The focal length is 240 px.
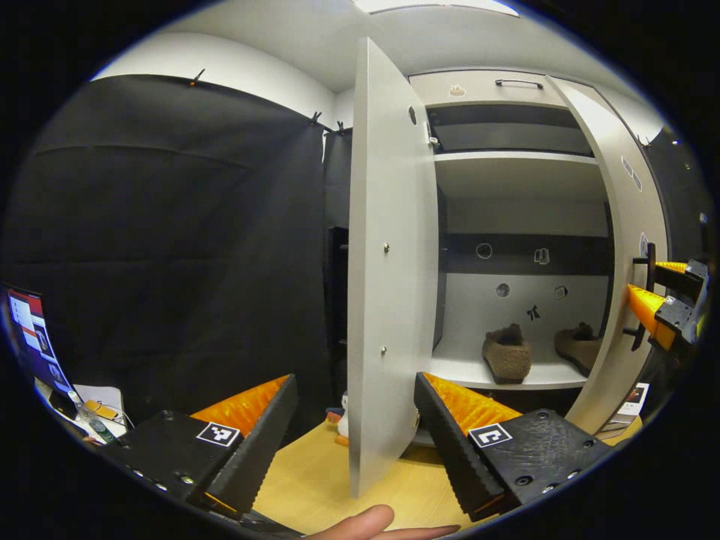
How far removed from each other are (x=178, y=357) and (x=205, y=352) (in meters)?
0.091

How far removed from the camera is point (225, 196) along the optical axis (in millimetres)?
657

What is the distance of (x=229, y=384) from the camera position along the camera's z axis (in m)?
0.609

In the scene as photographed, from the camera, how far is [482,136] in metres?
0.478

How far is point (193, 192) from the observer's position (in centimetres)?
56.0

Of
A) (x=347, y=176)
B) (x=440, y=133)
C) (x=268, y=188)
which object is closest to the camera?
(x=440, y=133)

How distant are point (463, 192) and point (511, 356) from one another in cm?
43.7

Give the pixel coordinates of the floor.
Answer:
(314, 480)

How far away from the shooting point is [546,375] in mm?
291

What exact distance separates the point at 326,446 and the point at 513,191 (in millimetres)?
887

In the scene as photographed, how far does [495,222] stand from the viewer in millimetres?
545

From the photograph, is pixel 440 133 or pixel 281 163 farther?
pixel 281 163

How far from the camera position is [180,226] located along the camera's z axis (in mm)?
534

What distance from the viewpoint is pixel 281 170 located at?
33.82 inches

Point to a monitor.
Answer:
[31, 337]

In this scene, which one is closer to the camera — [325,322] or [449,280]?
[449,280]

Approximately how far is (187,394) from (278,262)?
0.615m

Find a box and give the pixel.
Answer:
(628, 405)

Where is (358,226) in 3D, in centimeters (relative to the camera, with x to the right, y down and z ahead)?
(-0.1, -3.4, 16.1)

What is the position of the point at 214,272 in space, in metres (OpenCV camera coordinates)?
(-0.437, 0.007, 0.629)
